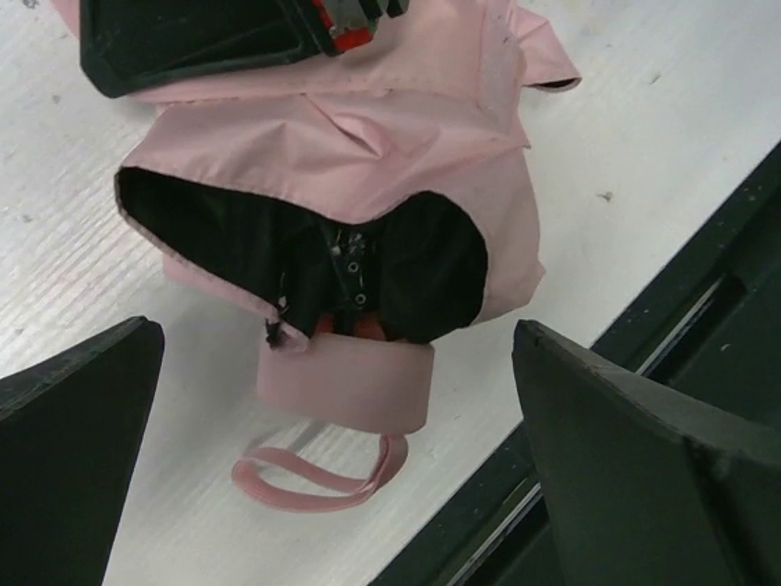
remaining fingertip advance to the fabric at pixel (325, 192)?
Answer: 19 millimetres
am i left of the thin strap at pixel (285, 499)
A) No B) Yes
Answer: A) No
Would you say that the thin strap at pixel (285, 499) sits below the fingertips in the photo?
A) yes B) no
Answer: A) yes
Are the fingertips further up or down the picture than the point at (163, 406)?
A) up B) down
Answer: A) up
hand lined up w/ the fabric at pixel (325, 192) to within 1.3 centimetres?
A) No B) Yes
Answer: A) No
